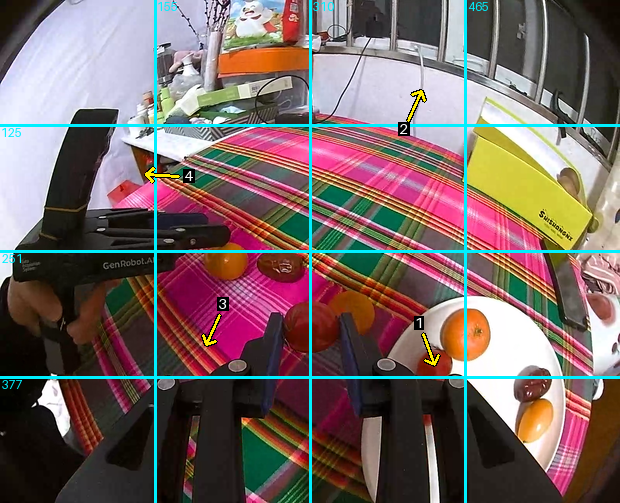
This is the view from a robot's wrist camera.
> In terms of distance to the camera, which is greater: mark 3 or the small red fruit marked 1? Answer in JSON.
{"value": "mark 3"}
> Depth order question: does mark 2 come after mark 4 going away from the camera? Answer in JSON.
{"value": false}
